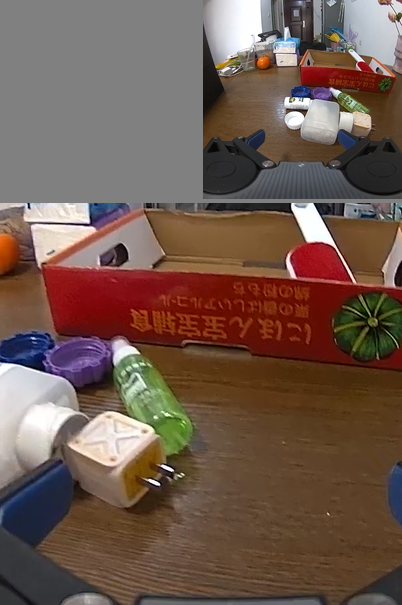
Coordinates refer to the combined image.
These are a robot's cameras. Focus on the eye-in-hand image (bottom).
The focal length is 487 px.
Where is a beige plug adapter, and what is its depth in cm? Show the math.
Location: (116, 456)
Opposite edges: (79, 433), (149, 479)
Size in pixels = sqrt((149 - 79)^2 + (479 - 433)^2) = 84 px
Actual size ≈ 4.6 cm
Depth = focal length * actual size / size in pixels = 487 * 4.6 / 84 = 26.7 cm
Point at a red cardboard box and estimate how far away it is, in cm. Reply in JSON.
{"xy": [230, 322], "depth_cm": 38.8}
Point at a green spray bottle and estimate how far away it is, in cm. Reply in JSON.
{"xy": [149, 394], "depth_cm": 30.0}
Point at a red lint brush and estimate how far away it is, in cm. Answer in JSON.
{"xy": [318, 257], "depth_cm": 45.3}
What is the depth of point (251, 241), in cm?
58.4
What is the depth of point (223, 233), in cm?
58.9
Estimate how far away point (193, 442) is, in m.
0.305
